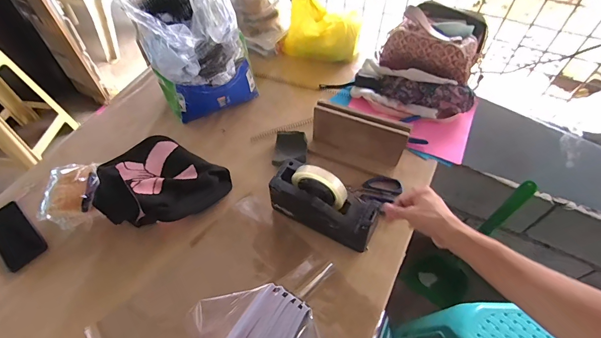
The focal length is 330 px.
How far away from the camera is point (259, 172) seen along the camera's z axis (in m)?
0.764

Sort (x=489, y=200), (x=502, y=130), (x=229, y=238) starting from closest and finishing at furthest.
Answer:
(x=229, y=238) → (x=502, y=130) → (x=489, y=200)

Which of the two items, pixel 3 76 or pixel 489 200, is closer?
pixel 489 200

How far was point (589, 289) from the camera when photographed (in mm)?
398

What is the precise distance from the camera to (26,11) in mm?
2027

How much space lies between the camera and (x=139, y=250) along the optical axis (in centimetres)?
67.3

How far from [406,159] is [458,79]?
0.251 meters

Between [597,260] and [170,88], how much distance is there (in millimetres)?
1577

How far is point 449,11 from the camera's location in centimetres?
87.6

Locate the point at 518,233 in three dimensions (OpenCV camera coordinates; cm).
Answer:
(82.3, 24.5, 135.0)

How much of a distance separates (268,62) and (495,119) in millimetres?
715

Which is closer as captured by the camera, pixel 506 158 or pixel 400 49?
pixel 400 49

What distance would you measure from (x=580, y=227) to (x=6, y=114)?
125.61 inches

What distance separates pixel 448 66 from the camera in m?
0.841

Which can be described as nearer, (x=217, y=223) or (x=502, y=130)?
(x=217, y=223)

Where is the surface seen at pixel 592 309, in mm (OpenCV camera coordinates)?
(312, 152, 388)

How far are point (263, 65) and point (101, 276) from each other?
0.709m

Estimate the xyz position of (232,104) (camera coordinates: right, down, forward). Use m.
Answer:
(-0.176, -0.165, 0.839)

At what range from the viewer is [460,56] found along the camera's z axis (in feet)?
2.652

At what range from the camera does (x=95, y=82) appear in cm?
226.1

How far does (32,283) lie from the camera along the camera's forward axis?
1.985 ft

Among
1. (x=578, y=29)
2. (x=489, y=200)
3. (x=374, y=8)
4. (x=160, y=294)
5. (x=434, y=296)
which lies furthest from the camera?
(x=434, y=296)

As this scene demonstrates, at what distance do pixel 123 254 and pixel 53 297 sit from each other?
137 mm
